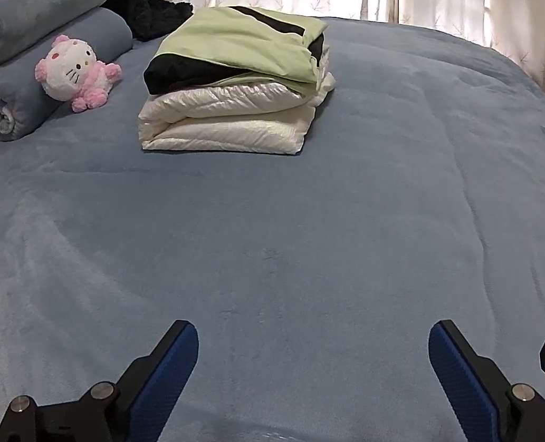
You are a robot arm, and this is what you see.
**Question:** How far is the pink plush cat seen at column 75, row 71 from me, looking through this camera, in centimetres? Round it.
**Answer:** 65 cm from the camera.

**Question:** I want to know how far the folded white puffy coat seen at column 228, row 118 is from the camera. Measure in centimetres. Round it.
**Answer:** Roughly 50 cm from the viewpoint.

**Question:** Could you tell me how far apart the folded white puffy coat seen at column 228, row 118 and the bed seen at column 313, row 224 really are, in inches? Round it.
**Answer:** It comes to 9 in.

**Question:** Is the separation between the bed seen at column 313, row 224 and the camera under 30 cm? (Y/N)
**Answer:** N

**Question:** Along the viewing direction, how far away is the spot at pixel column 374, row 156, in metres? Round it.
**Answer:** That's 0.49 m.

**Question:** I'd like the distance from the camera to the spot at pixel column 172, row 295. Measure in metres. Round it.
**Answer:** About 0.33 m from the camera.

